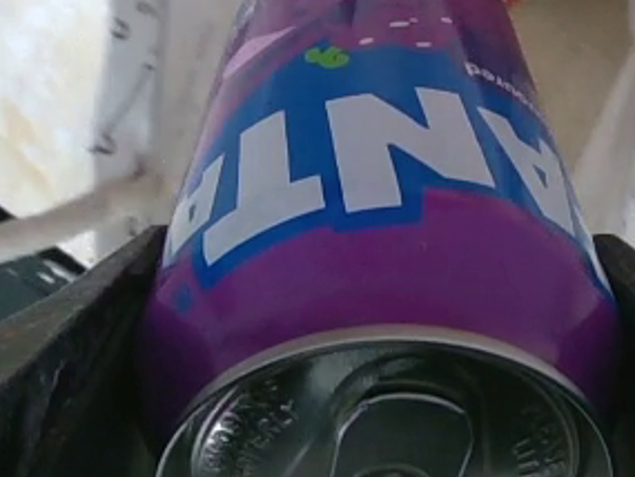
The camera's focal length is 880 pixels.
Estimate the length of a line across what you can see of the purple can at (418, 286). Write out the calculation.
Real size: about 5.4 cm
Edge pixels: (159, 286), (607, 286)
Size in the image = 607 - 159 = 448 px
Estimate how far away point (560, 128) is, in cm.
37.1
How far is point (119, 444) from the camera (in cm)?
10.2
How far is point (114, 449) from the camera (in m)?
0.100
